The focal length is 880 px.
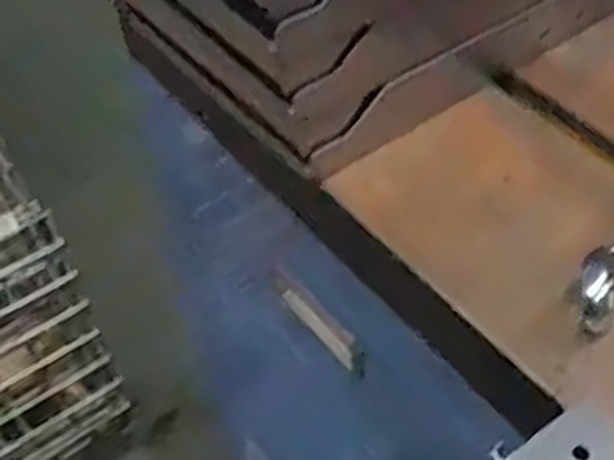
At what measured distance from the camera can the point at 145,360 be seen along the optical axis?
116.0 cm

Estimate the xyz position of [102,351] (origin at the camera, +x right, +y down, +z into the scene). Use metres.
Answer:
(-0.249, 0.149, 1.112)

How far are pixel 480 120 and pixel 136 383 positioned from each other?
76.8 centimetres

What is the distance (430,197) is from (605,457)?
23.3 centimetres

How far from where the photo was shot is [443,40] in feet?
1.670

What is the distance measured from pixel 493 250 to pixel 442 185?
0.057 meters

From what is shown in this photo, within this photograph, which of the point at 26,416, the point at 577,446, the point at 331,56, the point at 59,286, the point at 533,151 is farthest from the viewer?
the point at 26,416

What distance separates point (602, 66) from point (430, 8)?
146 mm

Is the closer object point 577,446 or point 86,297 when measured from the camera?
point 577,446

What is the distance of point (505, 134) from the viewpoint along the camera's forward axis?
20.68 inches

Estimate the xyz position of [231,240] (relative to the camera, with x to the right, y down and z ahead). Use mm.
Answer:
(-93, 13, 1114)

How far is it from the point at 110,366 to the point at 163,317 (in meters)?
0.090

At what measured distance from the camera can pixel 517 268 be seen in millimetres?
465

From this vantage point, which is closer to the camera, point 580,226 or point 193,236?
point 580,226

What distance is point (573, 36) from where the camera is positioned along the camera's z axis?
58.1 centimetres

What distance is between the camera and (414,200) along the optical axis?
19.87 inches

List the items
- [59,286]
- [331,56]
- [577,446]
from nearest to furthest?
[577,446]
[331,56]
[59,286]

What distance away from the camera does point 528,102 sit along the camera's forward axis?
21.22 inches

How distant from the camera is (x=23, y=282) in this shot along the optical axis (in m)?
0.980

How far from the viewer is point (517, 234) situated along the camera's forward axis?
478 mm

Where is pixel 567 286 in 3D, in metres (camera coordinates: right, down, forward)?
(0.137, 0.030, 0.450)

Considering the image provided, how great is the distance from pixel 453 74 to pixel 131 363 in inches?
29.16

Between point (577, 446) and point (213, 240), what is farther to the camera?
point (213, 240)
